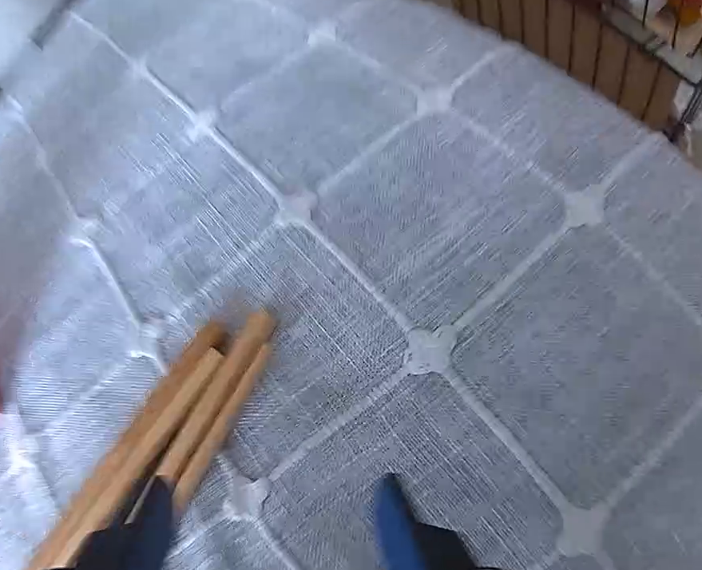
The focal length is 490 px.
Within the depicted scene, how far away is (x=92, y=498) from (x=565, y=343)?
16.2cm

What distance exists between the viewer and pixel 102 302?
0.584 feet

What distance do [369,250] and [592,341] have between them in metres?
0.077

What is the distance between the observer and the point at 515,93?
0.176 metres

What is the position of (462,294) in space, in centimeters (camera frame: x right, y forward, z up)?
(3.4, 15.0, -0.2)

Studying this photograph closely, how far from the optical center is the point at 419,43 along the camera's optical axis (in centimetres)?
19.6

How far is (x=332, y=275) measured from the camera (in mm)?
162

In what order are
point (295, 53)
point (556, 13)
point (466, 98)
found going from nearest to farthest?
point (466, 98) < point (295, 53) < point (556, 13)

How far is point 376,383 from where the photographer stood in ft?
0.475

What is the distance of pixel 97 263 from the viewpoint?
0.611ft

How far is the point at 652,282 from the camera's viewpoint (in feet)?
0.450

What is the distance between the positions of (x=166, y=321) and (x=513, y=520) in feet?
0.436

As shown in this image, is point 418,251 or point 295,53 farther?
point 295,53

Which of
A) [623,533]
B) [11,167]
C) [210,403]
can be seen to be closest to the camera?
[623,533]

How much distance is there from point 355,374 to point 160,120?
0.152 meters

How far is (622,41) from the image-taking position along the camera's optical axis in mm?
323

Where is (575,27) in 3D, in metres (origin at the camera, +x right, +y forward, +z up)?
(0.204, 0.361, 0.233)

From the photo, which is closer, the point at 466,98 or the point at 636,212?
the point at 636,212

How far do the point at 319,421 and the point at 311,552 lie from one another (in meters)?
0.040

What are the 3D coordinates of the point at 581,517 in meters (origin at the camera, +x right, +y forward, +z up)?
(0.067, 0.116, -0.061)

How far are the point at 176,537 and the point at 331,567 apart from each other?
5.2cm

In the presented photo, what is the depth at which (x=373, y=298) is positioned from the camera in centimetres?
15.6
